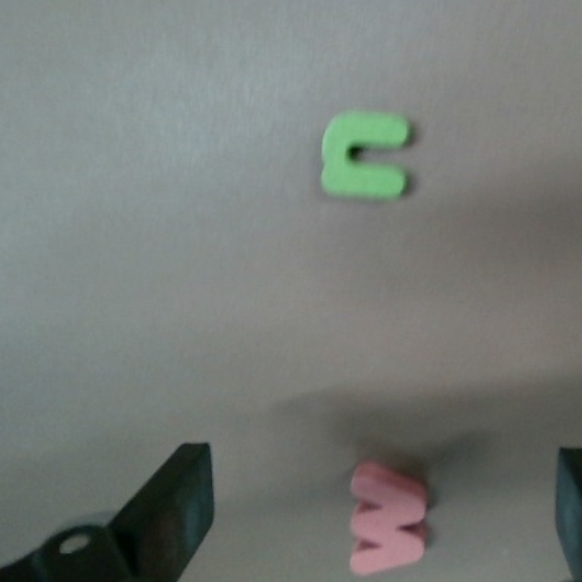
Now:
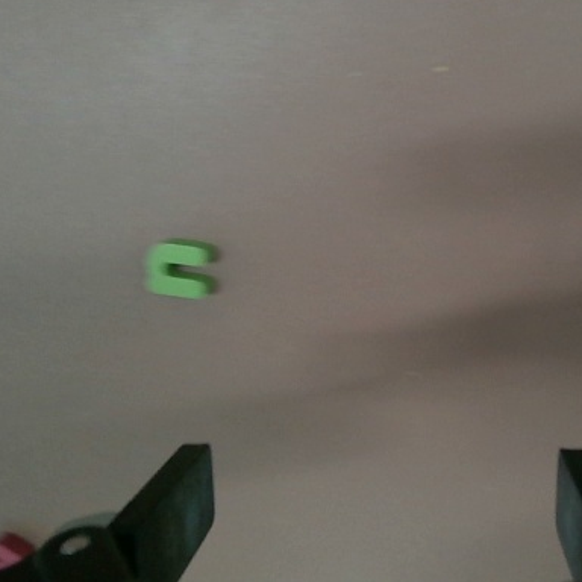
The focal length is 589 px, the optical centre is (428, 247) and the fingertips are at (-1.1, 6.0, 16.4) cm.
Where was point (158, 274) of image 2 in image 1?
[340, 163]
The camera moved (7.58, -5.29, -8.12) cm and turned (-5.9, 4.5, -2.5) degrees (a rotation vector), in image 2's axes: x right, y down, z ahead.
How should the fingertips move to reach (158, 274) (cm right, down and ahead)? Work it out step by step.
Same point in image 1: (340, 163)
Lens distortion: small
With the camera's turn undone = (340, 163) rotated by (5.9, -4.5, 2.5) degrees = (295, 93)
Shift in y = 93 - 274 = -181 px
Pixels from centre = 93 - 247 = -154 px
Depth = (focal length × move down - pixels from centre × move ahead) / shift = (589 × (-5.29) - (-154) × (-8.12)) / (-181) = (-3115.81 - 1250.48) / (-181) = -4366.29 / (-181) = 24.1 cm
Right of the camera = (x - centre x) × depth / focal length = (158 - 428) × 24.1 / 589 = -11.0 cm
Down from the camera = (y - centre y) × depth / focal length = (274 - 247) × 24.1 / 589 = 1.1 cm
Offset = (right, down, depth) - fingertips = (-11.0, 1.1, 24.1) - (-1.1, 6.0, 16.4) = (-9.9, -4.9, 7.7) cm
Is that point where the fingertips would close? no
